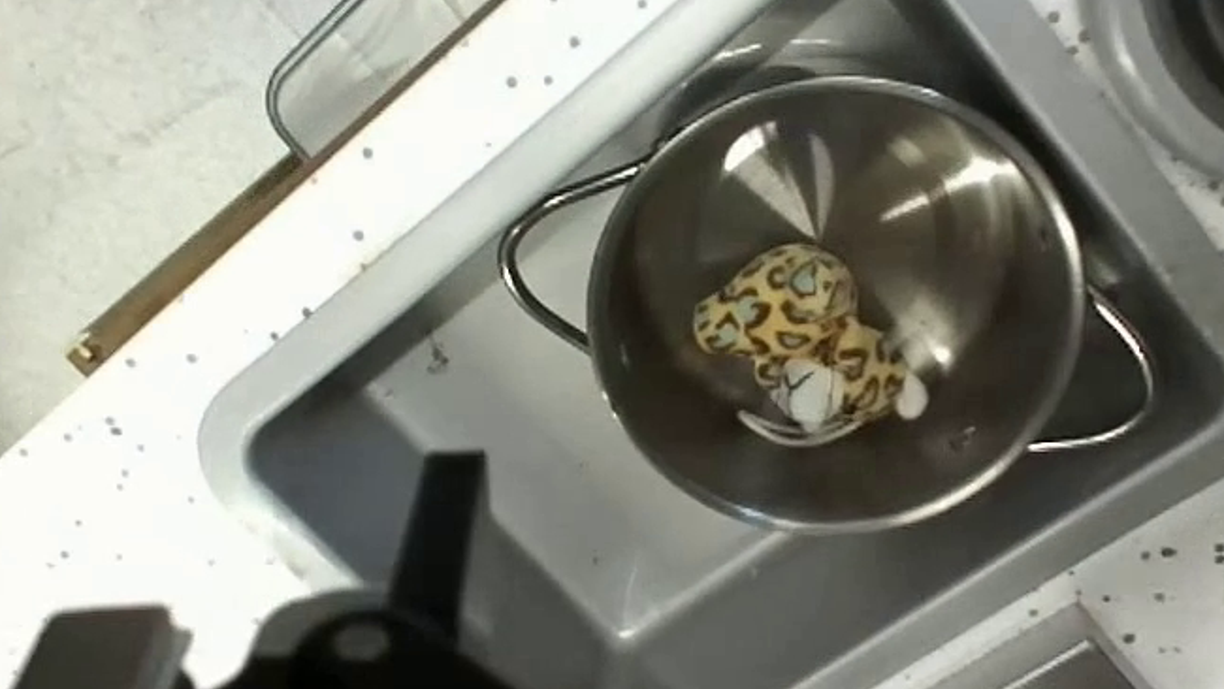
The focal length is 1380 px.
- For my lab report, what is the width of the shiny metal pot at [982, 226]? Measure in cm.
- approx. 12.6 centimeters
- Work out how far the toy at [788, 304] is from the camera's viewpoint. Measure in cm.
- approx. 36.7 centimeters
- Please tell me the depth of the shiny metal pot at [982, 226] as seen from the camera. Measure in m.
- approx. 0.347 meters
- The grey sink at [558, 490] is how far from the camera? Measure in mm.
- approx. 427 millimeters
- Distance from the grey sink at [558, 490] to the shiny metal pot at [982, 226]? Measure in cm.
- approx. 15.5 centimeters
